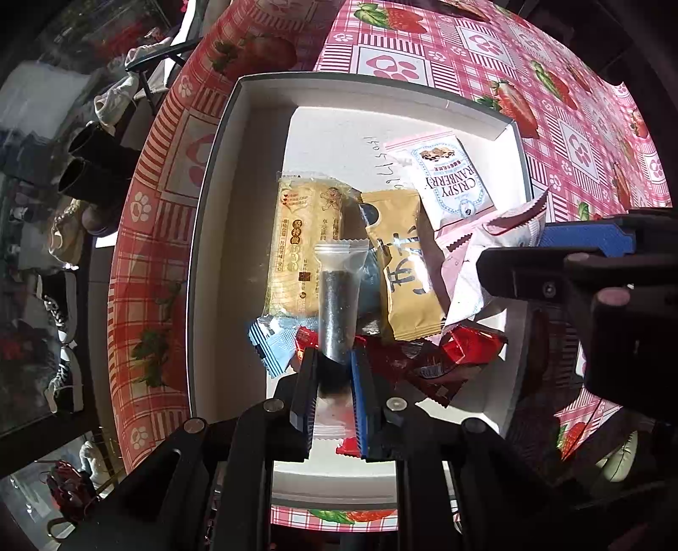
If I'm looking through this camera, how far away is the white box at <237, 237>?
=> From the lens, the white box at <237, 237> is about 16 cm away.
